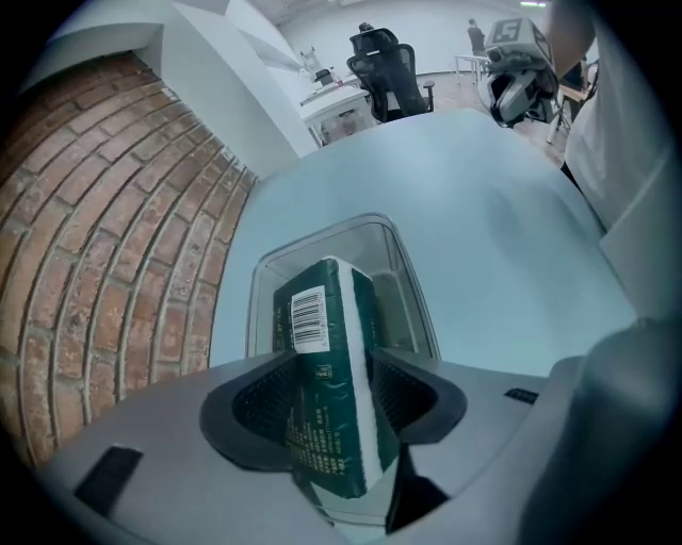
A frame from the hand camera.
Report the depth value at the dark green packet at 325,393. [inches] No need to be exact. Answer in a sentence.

The range from the camera to the dark green packet at 325,393 is 3 inches.

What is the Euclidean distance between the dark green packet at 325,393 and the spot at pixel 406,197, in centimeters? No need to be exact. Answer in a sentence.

The distance separating the dark green packet at 325,393 and the spot at pixel 406,197 is roughly 27 centimeters.

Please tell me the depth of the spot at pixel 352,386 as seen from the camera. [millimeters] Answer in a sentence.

The distance between the lens and the spot at pixel 352,386 is 81 millimeters.

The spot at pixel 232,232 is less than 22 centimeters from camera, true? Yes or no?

no

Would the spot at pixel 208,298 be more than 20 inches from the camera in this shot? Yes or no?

no

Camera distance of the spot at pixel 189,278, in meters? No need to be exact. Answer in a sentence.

The spot at pixel 189,278 appears at a camera distance of 0.26 meters.

